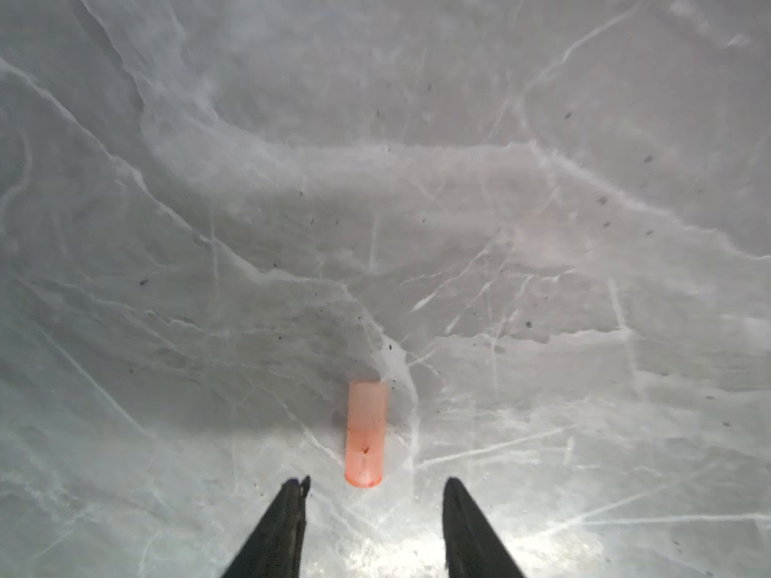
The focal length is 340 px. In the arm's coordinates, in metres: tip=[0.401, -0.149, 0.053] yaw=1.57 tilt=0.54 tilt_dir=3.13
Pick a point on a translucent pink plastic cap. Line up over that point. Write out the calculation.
Translucent pink plastic cap: at (364, 435)
Spot straight below the gripper: (370, 456)
Offset right in the image ≈ -0.003 m
Offset up in the image ≈ 0.008 m
Image right, in the arm's axes = (cos(yaw), sin(yaw)) = (cos(1.57), sin(1.57)) = (0.001, 1.000)
Image up, in the arm's axes = (-sin(yaw), cos(yaw)) = (-1.000, 0.001)
Move = offset right * image right + offset up * image up = -0.003 * (0.001, 1.000) + 0.008 * (-1.000, 0.001) = (-0.008, -0.003) m
Target = tip + move = (0.401, -0.149) + (-0.008, -0.003) = (0.393, -0.152) m
Length of the move = sqrt((-0.008)^2 + (-0.003)^2) = 0.009 m
Lined up before moving (within 0.02 m)? 0.009 < 0.02, so yes
